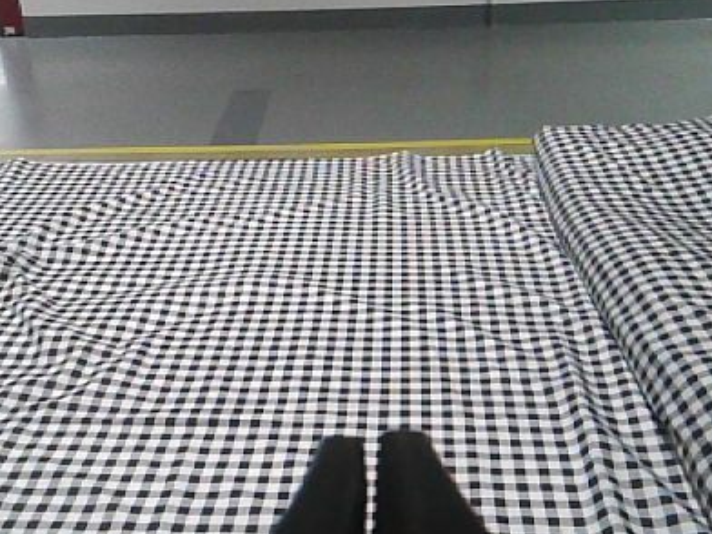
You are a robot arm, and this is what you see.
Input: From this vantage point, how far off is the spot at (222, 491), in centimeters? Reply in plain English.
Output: Looking through the camera, the spot at (222, 491) is about 78 cm away.
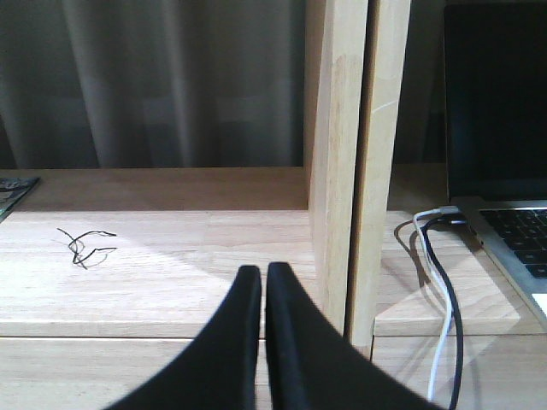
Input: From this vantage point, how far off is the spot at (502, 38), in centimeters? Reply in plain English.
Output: Looking through the camera, the spot at (502, 38) is about 47 cm away.
